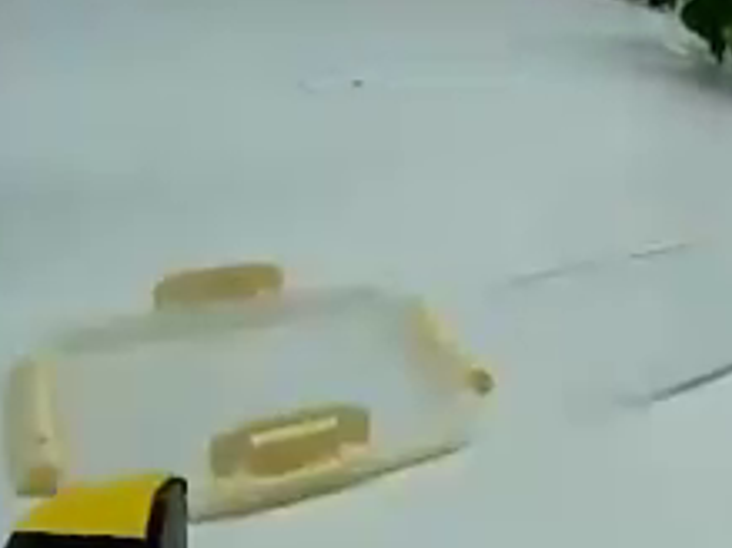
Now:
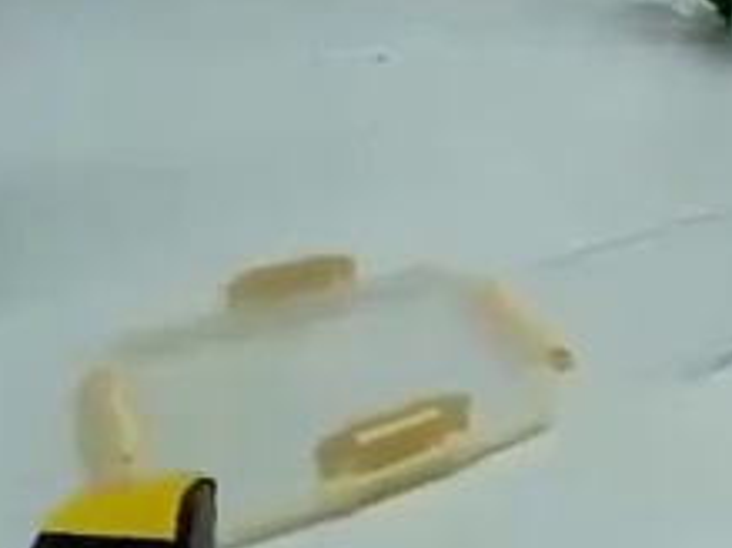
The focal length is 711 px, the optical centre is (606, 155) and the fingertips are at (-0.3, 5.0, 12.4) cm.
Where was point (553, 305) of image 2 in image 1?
[486, 328]
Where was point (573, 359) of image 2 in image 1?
[492, 383]
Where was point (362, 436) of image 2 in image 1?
[256, 438]
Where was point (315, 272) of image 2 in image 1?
[239, 280]
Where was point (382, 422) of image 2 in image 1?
[276, 426]
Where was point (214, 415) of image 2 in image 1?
[126, 406]
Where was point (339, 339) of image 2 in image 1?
[263, 346]
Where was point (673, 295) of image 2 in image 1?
[618, 324]
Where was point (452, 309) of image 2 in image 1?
[378, 326]
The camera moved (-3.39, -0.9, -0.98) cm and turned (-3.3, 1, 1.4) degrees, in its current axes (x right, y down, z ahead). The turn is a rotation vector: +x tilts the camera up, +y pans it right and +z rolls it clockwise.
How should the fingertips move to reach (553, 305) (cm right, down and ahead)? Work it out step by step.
In image 1: (486, 328)
Lens distortion: small
Without the rotation = (486, 328) rotated by (3.3, -1, -1.4) degrees = (478, 289)
Disparity in x = 478 - 553 = -75 px
Pixels from centre = 478 - 606 = -128 px
Depth = (focal length * move right - pixels from centre * move ahead) / disparity = (711 * (-3.39) - (-128) * (-0.98)) / (-75) = (-2410.29 - 125.44) / (-75) = -2535.73 / (-75) = 33.8 cm
Right of the camera ≈ -2.6 cm
Down from the camera ≈ 7.3 cm
From the fingertips = (right, down, depth) - fingertips = (-2.6, 7.3, 33.8) - (-0.3, 5.0, 12.4) = (-2.3, 2.3, 21.4) cm
Between the fingers? no
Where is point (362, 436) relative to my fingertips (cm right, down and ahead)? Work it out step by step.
In image 1: (256, 438)
Lens distortion: too large to triangulate
Depth by eye ≈ 21.2 cm
Right of the camera ≈ -8.1 cm
Down from the camera ≈ 9.3 cm
From the fingertips = (right, down, depth) - fingertips = (-8.1, 9.3, 21.2) - (-0.3, 5.0, 12.4) = (-7.8, 4.3, 8.8) cm
Between the fingers? no
